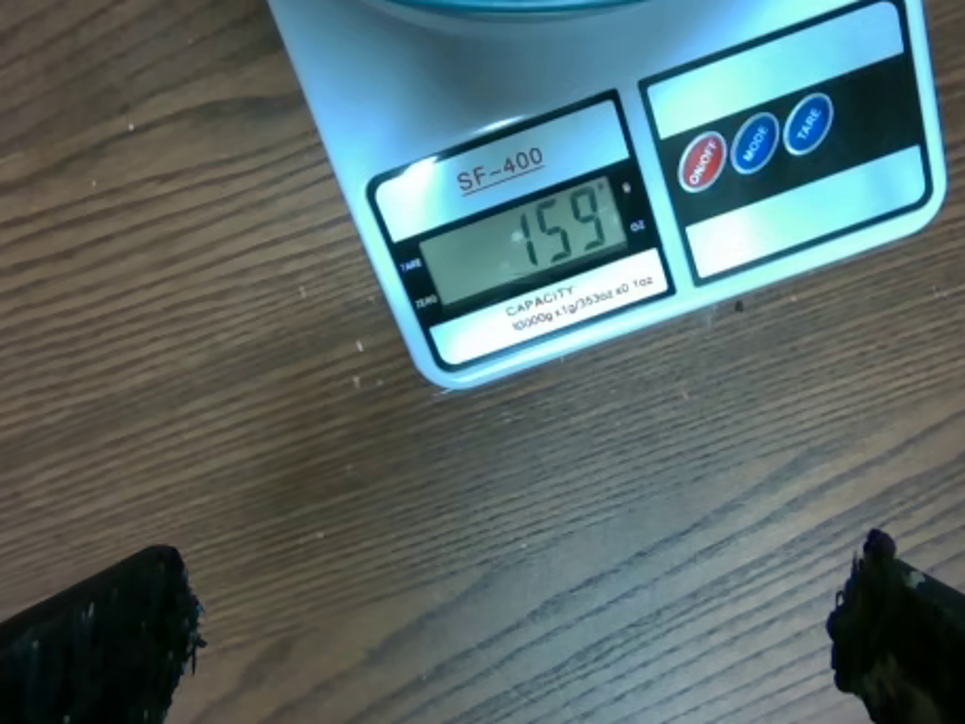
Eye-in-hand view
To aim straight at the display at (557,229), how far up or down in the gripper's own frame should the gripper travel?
Shift 2.0cm up to line up.
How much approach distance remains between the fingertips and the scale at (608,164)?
Still 10.9cm.
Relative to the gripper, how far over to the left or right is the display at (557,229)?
Something like 0.8cm to the right.
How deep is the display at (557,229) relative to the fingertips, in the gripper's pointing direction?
10.5cm ahead.
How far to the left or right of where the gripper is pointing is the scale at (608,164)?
Just about 2.1cm to the right.
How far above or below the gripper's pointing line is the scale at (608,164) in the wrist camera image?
3.6cm up in the tool frame.
